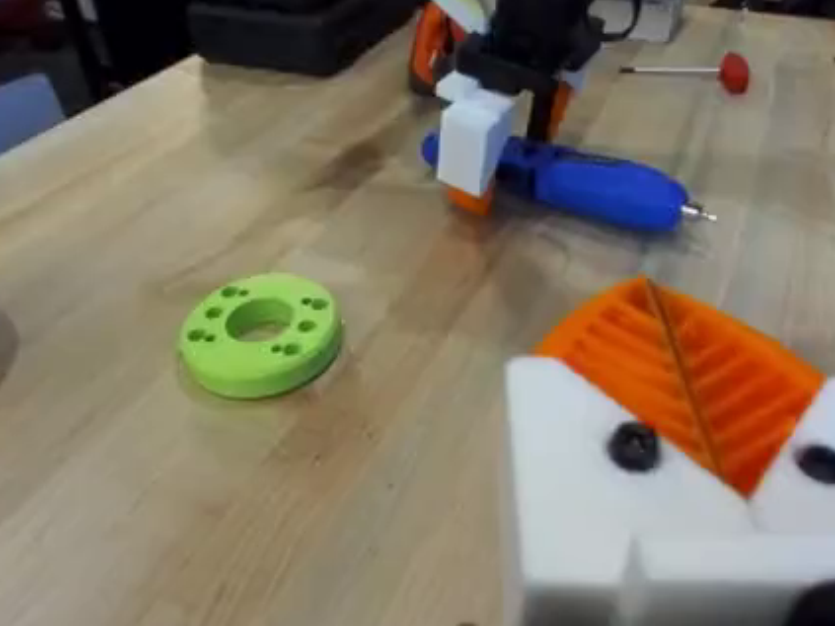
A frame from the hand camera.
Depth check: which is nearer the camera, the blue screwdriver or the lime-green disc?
lime-green disc
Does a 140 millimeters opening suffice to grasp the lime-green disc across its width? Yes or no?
yes
